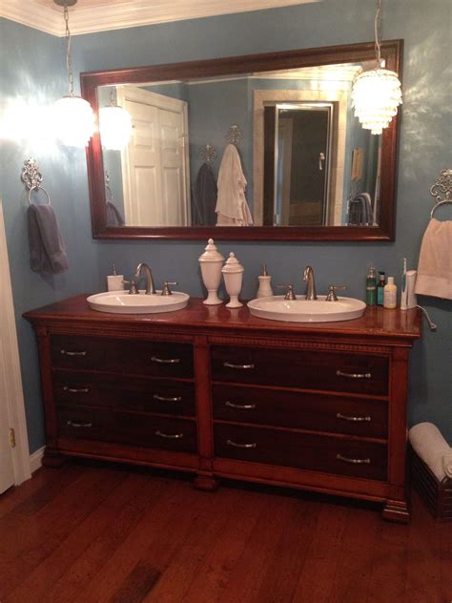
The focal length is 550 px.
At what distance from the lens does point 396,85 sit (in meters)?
2.20

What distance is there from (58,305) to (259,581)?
1612 mm

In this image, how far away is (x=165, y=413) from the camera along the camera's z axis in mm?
2555

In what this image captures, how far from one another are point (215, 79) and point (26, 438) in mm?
1978

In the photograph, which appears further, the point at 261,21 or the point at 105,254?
the point at 105,254

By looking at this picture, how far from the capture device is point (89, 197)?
301 centimetres

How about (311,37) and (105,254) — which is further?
(105,254)

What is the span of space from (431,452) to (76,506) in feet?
5.14

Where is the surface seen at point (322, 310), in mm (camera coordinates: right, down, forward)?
(447, 42, 2547)

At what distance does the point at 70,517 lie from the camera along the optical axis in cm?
238

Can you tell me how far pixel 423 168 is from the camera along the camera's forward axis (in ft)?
8.09

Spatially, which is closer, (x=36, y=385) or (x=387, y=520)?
(x=387, y=520)

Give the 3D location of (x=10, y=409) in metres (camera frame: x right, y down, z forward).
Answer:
(-1.02, 0.51, 2.61)

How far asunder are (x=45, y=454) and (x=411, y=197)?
2.19 metres

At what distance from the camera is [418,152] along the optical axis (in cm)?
246

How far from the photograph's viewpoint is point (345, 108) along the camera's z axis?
2.53 metres

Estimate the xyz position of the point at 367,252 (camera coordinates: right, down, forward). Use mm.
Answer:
(669, -232, 2607)

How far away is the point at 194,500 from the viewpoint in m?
2.47

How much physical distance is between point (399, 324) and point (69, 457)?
179cm

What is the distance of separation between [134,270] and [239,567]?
5.27 feet

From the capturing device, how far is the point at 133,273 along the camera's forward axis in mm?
3021
